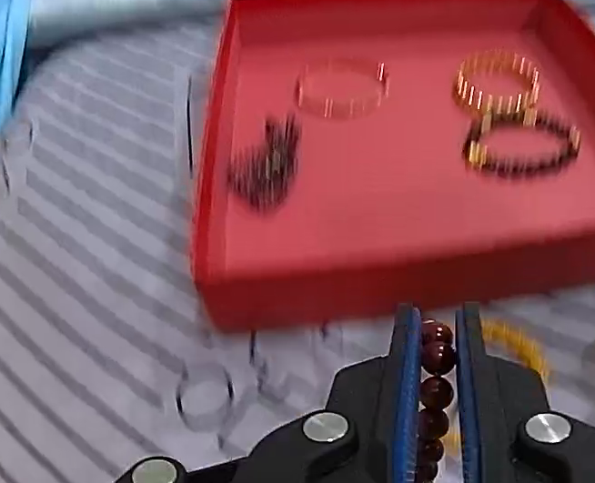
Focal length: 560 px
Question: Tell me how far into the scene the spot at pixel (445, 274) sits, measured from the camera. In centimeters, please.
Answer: 21.8

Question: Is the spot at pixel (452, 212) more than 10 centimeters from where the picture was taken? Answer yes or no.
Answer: Yes.

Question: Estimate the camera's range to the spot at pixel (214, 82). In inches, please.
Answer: 11.4

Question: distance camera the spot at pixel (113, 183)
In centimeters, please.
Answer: 32.0

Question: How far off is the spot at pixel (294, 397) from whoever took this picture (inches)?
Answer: 9.1

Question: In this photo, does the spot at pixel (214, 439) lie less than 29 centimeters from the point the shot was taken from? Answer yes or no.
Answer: Yes.

